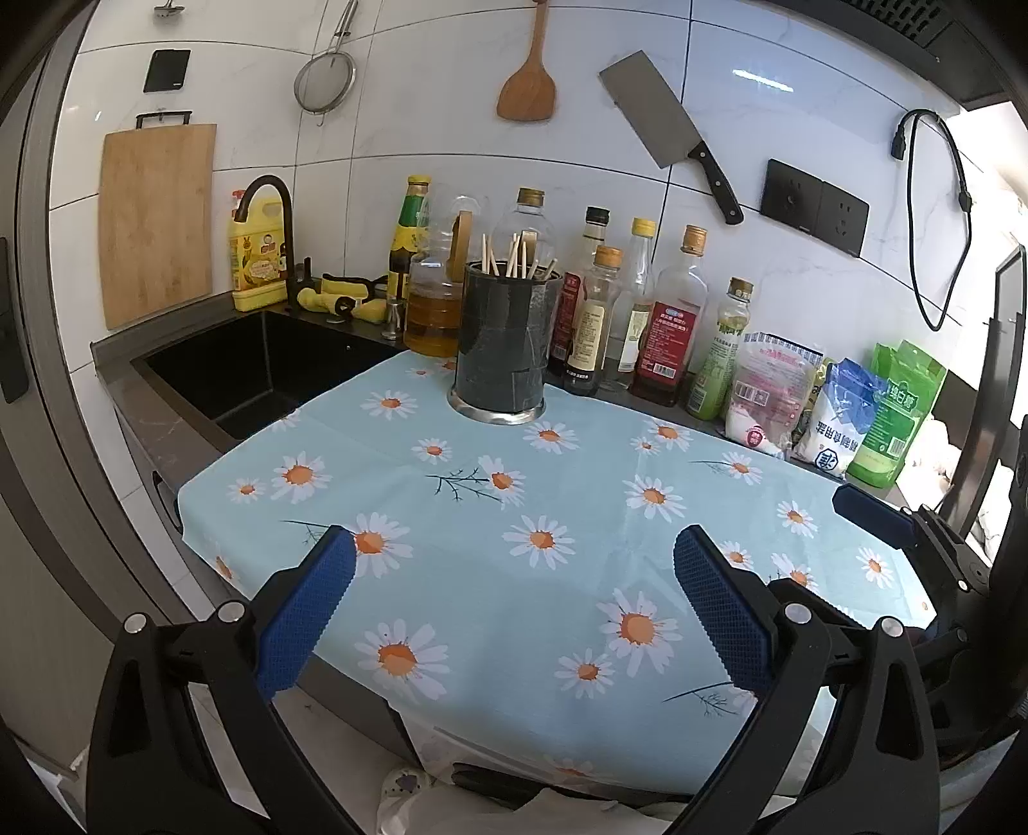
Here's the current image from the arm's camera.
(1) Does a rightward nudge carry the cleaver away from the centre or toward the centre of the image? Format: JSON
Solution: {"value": "away from the centre"}
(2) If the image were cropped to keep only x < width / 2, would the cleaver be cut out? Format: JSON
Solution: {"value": "yes"}
